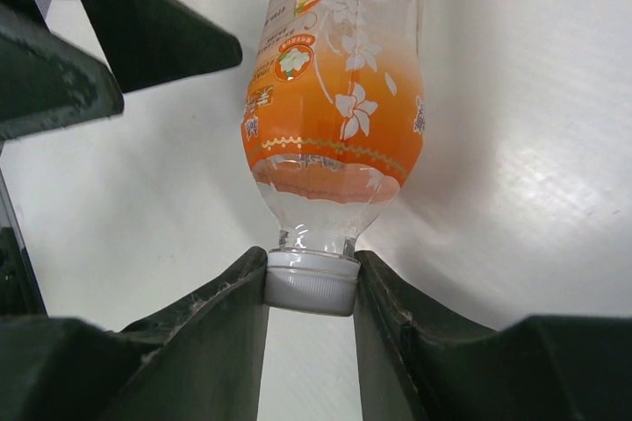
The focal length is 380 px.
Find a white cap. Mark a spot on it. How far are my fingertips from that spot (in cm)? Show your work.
Where the fingertips would meet: at (311, 255), depth: about 14.9 cm
White cap: at (311, 278), depth: about 11.5 cm
Ahead = object depth - fingertip depth = 11.5 - 14.9 = -3.4 cm
Right of the fingertips: about 0.1 cm
Down from the fingertips: about 0.3 cm
Distance = sqrt(ahead^2 + right^2 + down^2) = sqrt((-3.4)^2 + 0.1^2 + 0.3^2) = 3.4 cm
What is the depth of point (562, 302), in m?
0.145
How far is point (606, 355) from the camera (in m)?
0.031
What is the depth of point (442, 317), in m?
0.080
